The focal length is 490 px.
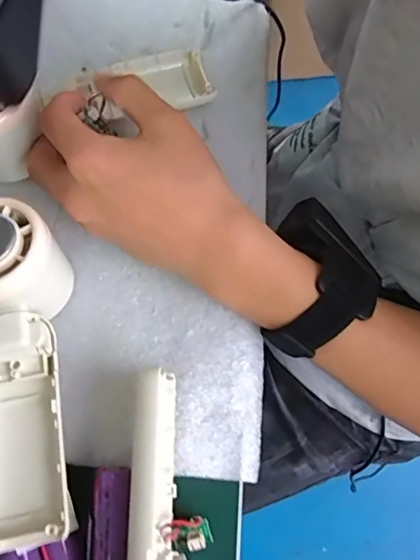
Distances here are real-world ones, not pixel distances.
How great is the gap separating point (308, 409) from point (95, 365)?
244mm

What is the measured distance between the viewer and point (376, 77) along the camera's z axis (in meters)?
0.285

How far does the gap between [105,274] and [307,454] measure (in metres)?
0.264

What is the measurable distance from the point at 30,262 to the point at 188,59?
182mm

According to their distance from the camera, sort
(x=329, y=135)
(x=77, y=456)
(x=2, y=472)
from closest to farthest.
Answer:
(x=2, y=472) → (x=77, y=456) → (x=329, y=135)

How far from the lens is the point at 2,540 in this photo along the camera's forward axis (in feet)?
0.689

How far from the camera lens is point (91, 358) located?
0.889 feet

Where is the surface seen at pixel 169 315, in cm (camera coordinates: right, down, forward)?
(-2.4, 2.1, 28.1)

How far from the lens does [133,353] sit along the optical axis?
0.896 ft

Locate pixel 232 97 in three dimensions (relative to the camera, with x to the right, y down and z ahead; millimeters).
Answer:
(14, -121, 327)

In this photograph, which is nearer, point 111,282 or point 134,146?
point 134,146

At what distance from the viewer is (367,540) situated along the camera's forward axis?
2.919 ft

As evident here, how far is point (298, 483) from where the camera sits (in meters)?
0.456

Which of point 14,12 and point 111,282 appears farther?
point 111,282

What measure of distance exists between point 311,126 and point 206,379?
0.266 m

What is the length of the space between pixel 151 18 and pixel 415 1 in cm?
18.8

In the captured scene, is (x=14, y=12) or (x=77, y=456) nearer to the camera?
(x=14, y=12)

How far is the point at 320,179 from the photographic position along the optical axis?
1.285ft

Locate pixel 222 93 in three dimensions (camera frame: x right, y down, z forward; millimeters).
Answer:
(8, -124, 327)

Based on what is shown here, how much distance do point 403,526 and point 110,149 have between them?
933mm

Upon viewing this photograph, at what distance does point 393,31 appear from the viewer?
0.266 m

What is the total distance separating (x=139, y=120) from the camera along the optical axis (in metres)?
0.253

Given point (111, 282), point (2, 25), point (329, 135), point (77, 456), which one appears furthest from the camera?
point (329, 135)
